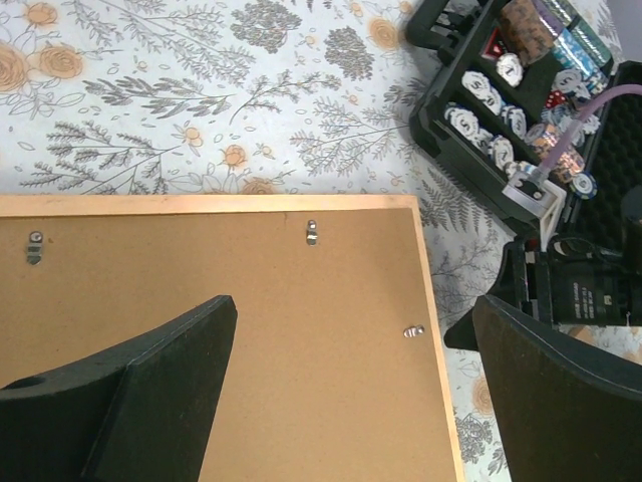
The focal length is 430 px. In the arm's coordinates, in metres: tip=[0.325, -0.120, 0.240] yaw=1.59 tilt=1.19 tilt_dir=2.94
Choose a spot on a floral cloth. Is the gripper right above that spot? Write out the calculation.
Floral cloth: at (108, 95)
Where the gripper would land: (227, 335)
Error right in the image ~ -0.107 m
Error up in the image ~ 0.181 m
Image right, in the arm's axes = (cos(yaw), sin(yaw)) = (cos(1.59), sin(1.59)) = (-0.019, 1.000)
Image up, in the arm's axes = (-sin(yaw), cos(yaw)) = (-1.000, -0.019)
Move = error right * image right + error up * image up = -0.107 * (-0.019, 1.000) + 0.181 * (-1.000, -0.019) = (-0.179, -0.110) m
New position = tip + move = (0.325, -0.120) + (-0.179, -0.110) = (0.146, -0.230) m
Length of the move = sqrt((-0.179)**2 + (-0.110)**2) = 0.210 m
Lined up (within 0.02 m)? 0.210 >= 0.02, so no
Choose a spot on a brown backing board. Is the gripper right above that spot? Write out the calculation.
Brown backing board: at (335, 409)
Where the gripper would land: (227, 335)
Error right in the image ~ 0.095 m
Error up in the image ~ -0.060 m
Image right, in the arm's axes = (cos(yaw), sin(yaw)) = (cos(1.59), sin(1.59)) = (-0.019, 1.000)
Image up, in the arm's axes = (-sin(yaw), cos(yaw)) = (-1.000, -0.019)
Move = error right * image right + error up * image up = 0.095 * (-0.019, 1.000) + (-0.060) * (-1.000, -0.019) = (0.058, 0.096) m
New position = tip + move = (0.325, -0.120) + (0.058, 0.096) = (0.383, -0.024) m
Length of the move = sqrt(0.058**2 + 0.096**2) = 0.112 m
Lined up (within 0.02 m)? 0.112 >= 0.02, so no
